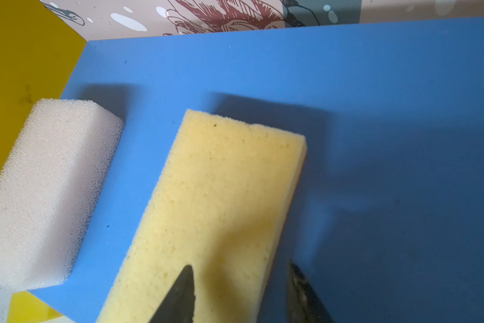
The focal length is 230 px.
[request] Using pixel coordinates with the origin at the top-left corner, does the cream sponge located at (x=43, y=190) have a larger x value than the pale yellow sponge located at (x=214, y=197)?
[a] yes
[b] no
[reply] [b]
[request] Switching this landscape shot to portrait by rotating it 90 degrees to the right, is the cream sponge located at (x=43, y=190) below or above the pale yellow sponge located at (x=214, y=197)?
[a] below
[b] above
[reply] [b]
